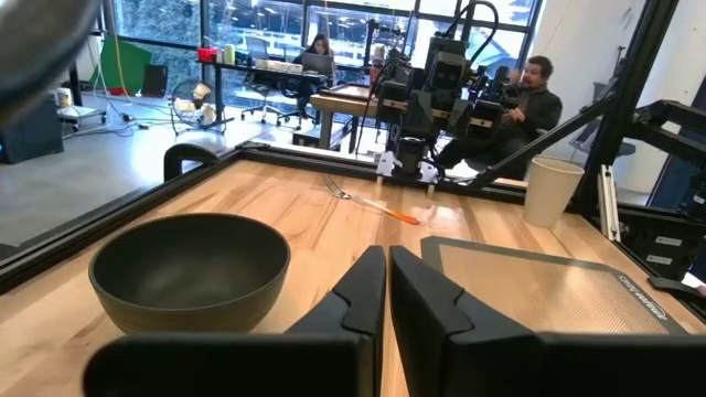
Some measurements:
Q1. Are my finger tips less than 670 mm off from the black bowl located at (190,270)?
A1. Yes

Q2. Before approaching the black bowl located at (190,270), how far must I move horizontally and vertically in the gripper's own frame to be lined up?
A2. Left 177 mm, down 132 mm

